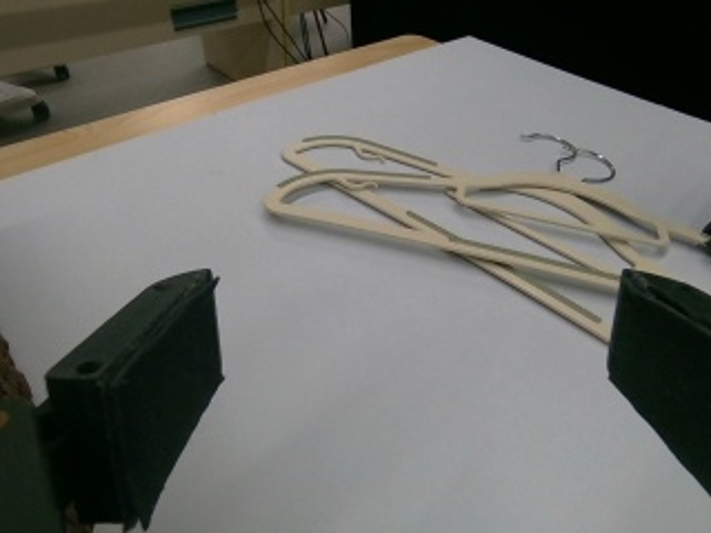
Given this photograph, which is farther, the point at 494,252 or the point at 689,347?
the point at 494,252

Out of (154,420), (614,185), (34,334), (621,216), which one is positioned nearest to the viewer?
(154,420)

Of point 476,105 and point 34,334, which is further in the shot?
point 476,105

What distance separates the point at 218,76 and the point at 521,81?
168.4 cm

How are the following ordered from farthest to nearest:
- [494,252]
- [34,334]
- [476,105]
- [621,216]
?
[476,105] > [621,216] > [494,252] > [34,334]

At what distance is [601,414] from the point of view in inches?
9.52

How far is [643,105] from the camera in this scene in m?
0.518

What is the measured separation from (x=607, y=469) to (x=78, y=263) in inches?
12.70

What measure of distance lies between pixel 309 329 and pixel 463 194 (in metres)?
0.176

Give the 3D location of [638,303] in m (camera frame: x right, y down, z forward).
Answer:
(0.051, 0.007, 0.086)

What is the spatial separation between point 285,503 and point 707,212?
381 mm

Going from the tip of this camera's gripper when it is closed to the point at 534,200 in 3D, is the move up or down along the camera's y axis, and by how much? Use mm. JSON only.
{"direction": "up", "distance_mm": 59}

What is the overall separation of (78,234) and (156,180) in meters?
0.074

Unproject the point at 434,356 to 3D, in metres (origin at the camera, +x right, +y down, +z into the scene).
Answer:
(0.043, 0.049, 0.265)

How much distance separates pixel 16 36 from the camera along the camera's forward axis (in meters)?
1.176

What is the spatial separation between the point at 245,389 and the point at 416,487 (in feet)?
0.316

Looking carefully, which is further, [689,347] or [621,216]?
[621,216]

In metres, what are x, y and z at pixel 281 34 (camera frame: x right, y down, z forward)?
(-0.256, -0.799, 1.659)

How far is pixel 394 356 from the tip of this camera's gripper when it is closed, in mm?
157

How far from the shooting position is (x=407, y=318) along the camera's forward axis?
0.285 m

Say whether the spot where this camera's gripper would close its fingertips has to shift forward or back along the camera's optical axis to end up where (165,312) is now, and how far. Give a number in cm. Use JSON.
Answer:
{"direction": "back", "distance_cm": 3.3}

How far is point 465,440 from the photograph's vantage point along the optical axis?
9.02 inches

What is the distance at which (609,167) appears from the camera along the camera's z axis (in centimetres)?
41.9

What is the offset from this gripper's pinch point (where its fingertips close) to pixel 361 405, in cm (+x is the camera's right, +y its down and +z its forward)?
(-0.9, 6.2, 12.8)

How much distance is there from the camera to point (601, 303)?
30.0 centimetres

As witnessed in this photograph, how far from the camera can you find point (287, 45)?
1.677 meters

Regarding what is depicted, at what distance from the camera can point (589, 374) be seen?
0.851ft
